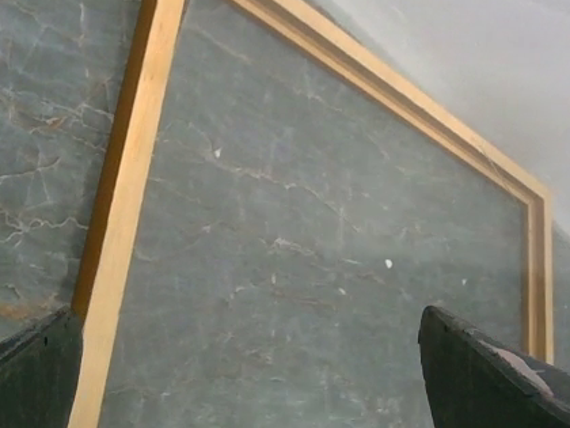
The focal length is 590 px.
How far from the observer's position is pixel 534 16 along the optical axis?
0.44m

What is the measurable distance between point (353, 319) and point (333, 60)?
17.9 cm

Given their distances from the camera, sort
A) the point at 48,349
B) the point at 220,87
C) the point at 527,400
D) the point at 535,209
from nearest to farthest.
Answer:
the point at 527,400
the point at 48,349
the point at 220,87
the point at 535,209

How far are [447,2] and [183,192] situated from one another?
26.1 centimetres

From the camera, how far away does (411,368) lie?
416 millimetres

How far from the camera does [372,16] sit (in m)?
0.46

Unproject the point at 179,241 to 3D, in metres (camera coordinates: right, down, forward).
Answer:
(-0.055, 0.014, 0.305)

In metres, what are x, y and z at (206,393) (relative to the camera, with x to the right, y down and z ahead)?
(-0.041, 0.093, 0.297)

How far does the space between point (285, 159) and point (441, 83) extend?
8.35 inches

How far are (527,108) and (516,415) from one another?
0.48 meters

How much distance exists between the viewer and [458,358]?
0.12m

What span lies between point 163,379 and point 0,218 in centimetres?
10.7

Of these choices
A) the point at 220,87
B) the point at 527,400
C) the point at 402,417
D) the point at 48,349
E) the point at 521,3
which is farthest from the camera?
the point at 521,3

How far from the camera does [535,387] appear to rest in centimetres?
9.3

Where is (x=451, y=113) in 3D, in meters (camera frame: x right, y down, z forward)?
(0.145, -0.087, 0.527)

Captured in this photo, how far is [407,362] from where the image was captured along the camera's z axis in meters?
0.41

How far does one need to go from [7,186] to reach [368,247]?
242 mm

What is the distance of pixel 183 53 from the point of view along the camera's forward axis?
0.33 metres

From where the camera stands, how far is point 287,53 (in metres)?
0.39

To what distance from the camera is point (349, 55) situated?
41.3 centimetres

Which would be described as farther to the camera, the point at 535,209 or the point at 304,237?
the point at 535,209

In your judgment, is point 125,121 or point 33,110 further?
point 125,121
